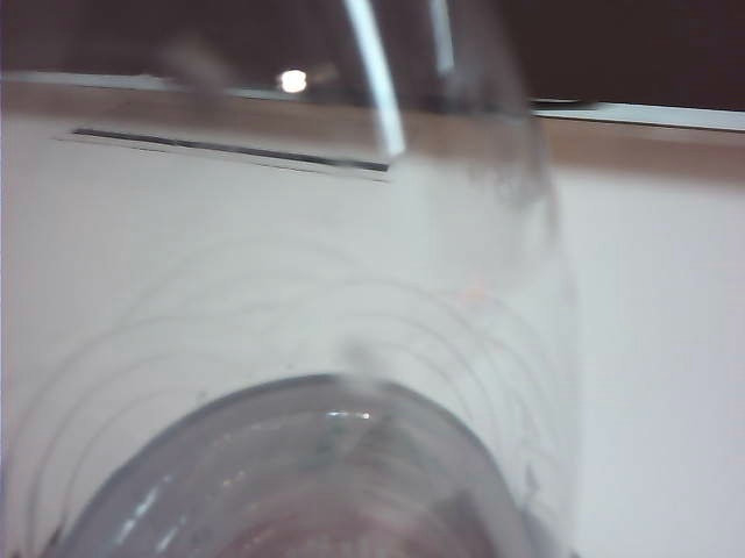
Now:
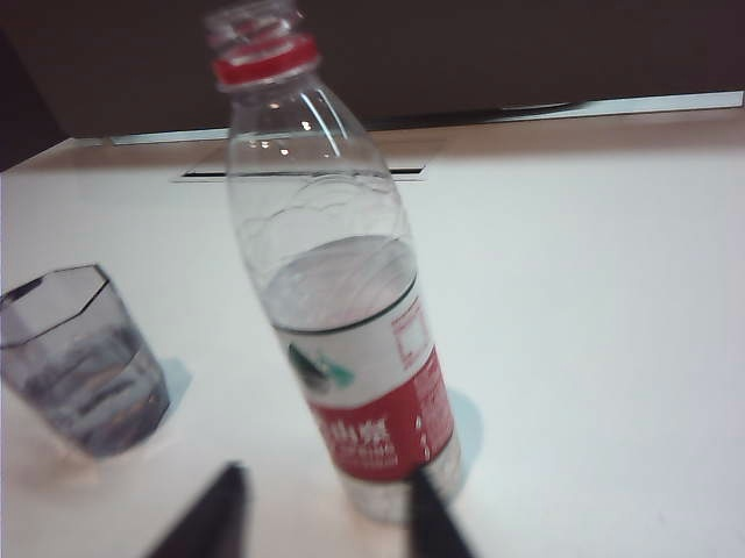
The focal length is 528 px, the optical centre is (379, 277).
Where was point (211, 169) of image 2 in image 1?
[111, 127]
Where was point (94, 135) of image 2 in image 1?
out of view
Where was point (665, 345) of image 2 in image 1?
out of view
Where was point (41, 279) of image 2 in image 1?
out of view
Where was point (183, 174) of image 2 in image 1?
[73, 131]
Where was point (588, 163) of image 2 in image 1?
[607, 186]
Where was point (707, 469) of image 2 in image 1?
out of view
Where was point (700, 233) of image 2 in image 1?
out of view
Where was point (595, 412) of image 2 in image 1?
out of view
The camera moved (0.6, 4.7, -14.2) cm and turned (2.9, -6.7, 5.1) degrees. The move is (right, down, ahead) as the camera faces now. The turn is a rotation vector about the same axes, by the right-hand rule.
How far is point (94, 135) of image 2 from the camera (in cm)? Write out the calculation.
In image 1: out of view, so can't triangulate
Depth by eye ~ 102.2 cm
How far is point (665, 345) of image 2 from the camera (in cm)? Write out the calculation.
In image 1: out of view, so can't triangulate
Depth by eye ~ 31.3 cm
